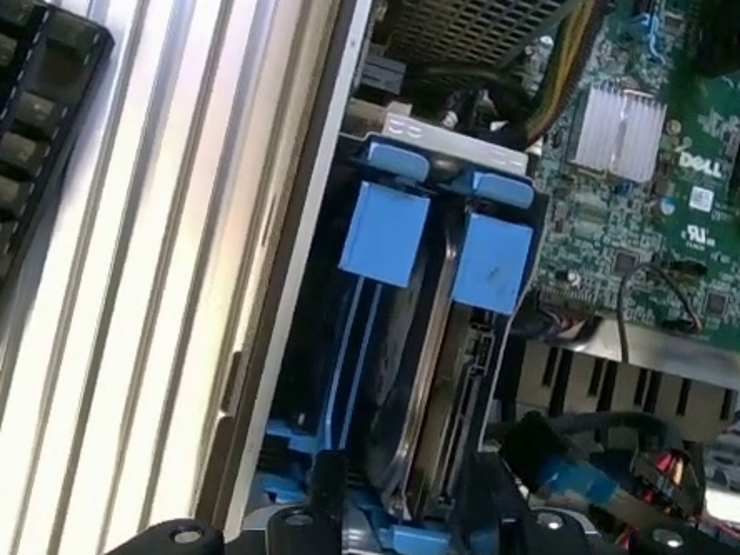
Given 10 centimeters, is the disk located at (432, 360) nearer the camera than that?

no

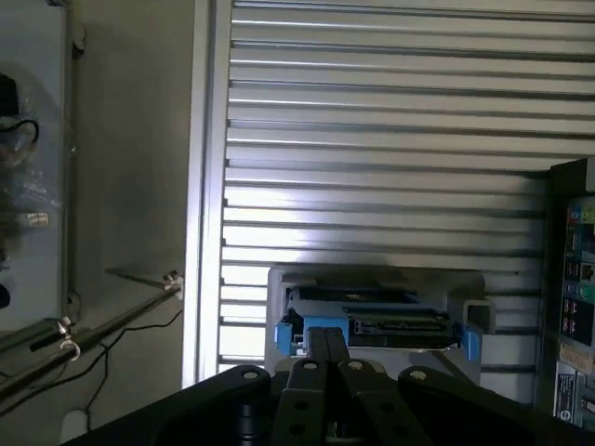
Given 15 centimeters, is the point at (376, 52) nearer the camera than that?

no

